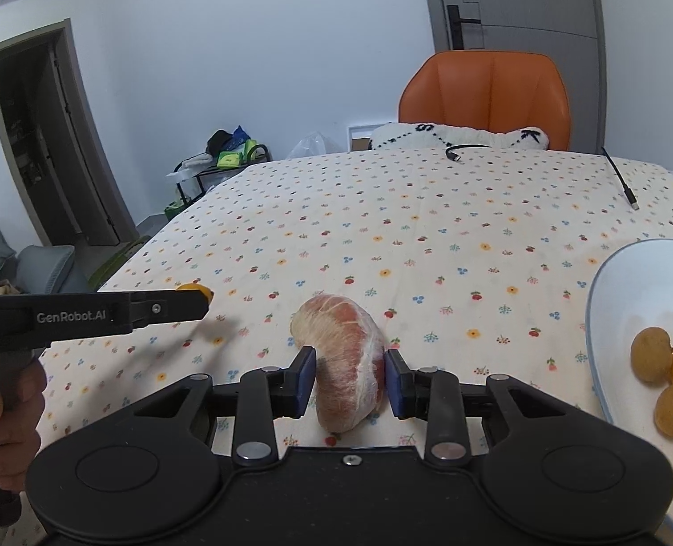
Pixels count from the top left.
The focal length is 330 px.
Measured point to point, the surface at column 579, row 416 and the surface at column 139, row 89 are two hundred fifty-nine centimetres apart.
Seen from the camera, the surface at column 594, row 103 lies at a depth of one hundred nine centimetres.
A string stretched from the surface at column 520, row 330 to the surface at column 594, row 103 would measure one hundred seventy-one centimetres.
